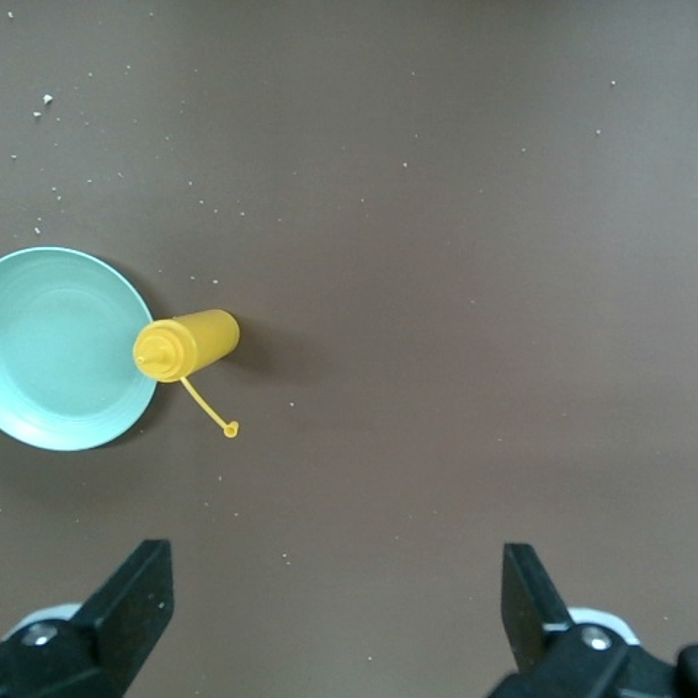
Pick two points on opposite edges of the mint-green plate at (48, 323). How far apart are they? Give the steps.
True size ≈ 19.8 cm
Edges: (46, 247), (60, 450)
Size in pixels = √((60 - 46)² + (450 - 247)²) = 203 px
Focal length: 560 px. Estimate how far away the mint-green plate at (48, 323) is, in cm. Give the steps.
Distance from the camera = focal length · true size / size in pixels = 560 · 19.8 / 203 = 54.6 cm
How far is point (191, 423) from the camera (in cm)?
57.4
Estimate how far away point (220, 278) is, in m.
0.551
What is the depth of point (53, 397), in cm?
56.4
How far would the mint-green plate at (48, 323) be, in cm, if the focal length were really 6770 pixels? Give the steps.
Distance from the camera = focal length · true size / size in pixels = 6770 · 19.8 / 203 = 660.3 cm
